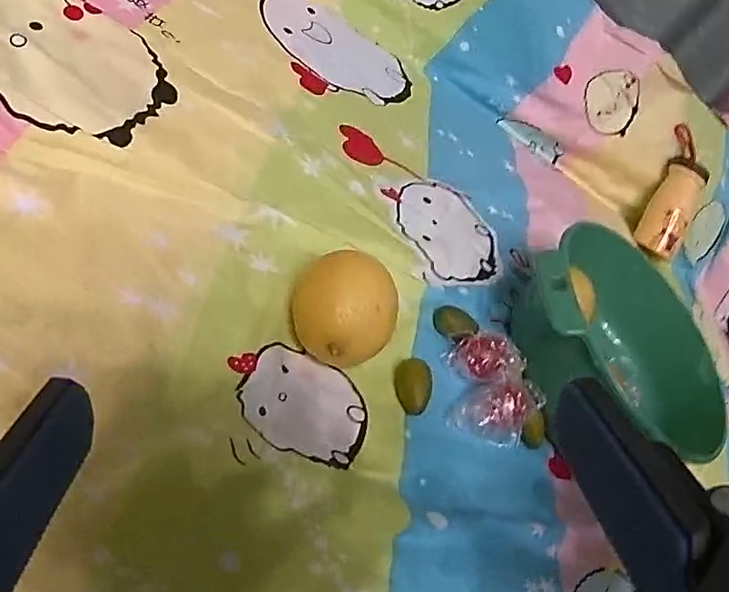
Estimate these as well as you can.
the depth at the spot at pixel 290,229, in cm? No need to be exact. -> Roughly 31 cm.
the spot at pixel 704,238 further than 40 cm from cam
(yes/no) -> Yes.
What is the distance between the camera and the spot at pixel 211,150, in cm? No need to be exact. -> Roughly 31 cm.
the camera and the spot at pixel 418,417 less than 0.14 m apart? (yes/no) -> No.
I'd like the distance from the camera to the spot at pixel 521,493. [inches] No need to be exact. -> Roughly 12 in.
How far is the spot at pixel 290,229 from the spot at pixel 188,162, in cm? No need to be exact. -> Roughly 7 cm.
